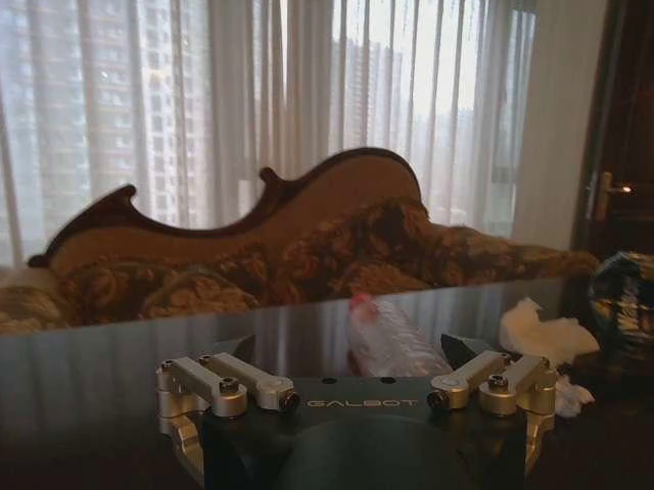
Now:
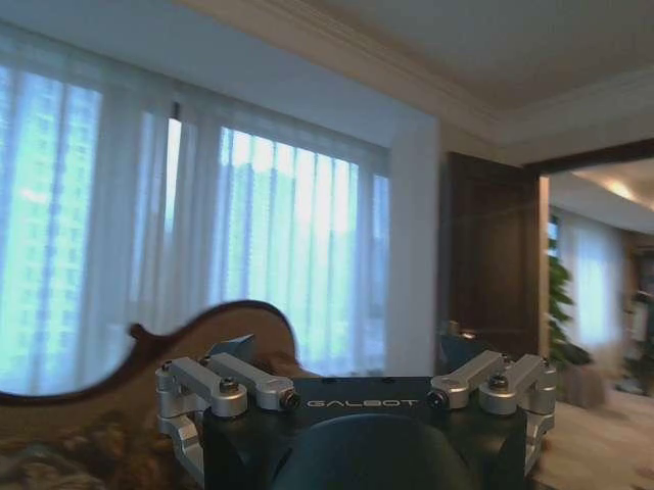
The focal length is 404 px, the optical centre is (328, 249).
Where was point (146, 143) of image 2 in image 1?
out of view
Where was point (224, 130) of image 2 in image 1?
out of view
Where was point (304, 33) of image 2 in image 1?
out of view
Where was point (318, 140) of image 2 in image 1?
out of view
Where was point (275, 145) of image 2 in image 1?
out of view
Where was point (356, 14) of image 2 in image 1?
out of view
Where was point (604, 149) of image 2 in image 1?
out of view
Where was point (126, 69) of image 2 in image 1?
out of view
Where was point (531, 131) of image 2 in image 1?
out of view
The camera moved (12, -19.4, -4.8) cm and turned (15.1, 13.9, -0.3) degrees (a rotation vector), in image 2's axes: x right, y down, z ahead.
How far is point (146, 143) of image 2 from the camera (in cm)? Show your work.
Same point in image 1: out of view, so can't triangulate
Depth ~ 192.8 cm
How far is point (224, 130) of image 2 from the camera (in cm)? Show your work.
Same point in image 1: out of view, so can't triangulate
Depth ~ 217.6 cm
